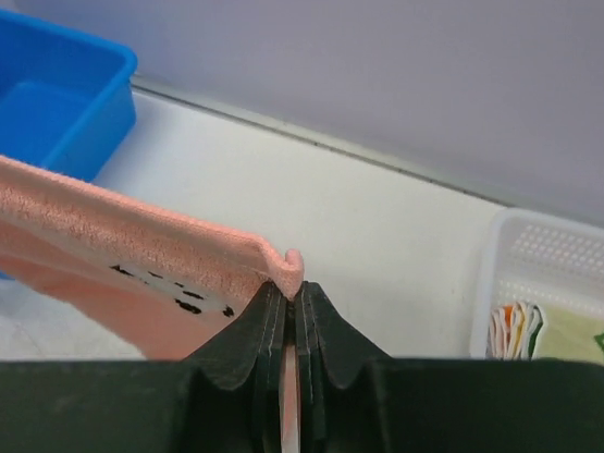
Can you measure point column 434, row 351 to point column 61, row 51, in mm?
Best guess: 737 mm.
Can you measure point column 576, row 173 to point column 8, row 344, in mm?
Best guess: 805 mm.
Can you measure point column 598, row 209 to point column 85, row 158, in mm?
Best guess: 769 mm.
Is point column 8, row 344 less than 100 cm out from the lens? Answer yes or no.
yes
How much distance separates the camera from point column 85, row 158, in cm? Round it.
Approximately 61 cm.
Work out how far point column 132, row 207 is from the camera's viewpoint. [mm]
About 140 mm from the camera.
